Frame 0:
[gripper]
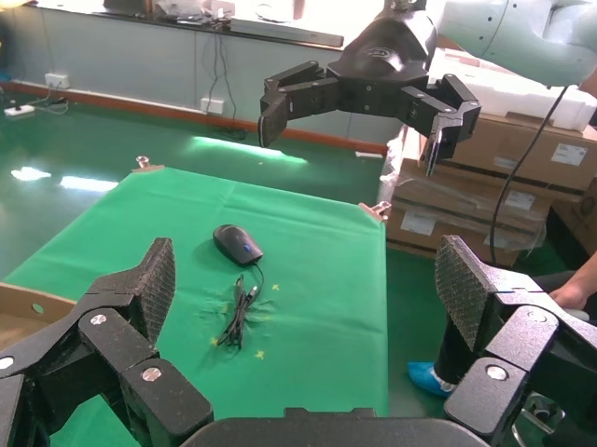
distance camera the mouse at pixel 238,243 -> Approx. 68 cm
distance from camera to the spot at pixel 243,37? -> Approx. 257 cm
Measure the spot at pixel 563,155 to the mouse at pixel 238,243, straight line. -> Approx. 141 cm
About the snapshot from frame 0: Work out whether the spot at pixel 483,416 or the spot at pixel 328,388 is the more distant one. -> The spot at pixel 328,388
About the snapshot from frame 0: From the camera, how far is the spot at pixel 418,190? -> Approx. 173 cm
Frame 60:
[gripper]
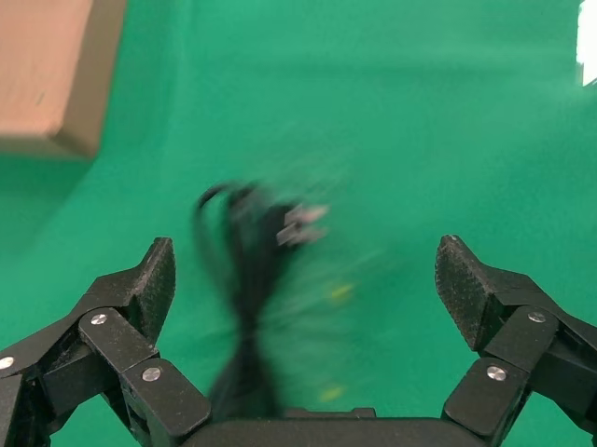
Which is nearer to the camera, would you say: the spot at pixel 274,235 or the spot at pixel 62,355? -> The spot at pixel 62,355
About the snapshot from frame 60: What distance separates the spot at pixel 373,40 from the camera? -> Approx. 33 cm
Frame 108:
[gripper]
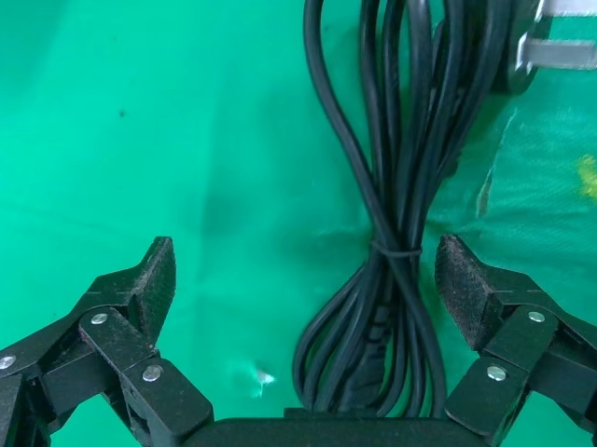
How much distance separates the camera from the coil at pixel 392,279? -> Approx. 16 cm
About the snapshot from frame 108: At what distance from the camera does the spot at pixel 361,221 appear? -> Approx. 17 cm
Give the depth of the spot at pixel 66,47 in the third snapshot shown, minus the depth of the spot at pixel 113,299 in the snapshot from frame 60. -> 7 cm
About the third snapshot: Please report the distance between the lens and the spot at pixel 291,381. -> Approx. 20 cm
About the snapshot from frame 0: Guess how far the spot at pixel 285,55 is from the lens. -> Approx. 259 cm
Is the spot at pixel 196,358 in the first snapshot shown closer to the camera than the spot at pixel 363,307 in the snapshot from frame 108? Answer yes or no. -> No
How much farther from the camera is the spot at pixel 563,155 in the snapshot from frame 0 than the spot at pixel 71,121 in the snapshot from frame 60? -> 125 cm
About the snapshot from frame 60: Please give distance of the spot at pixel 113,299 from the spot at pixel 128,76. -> Approx. 28 cm
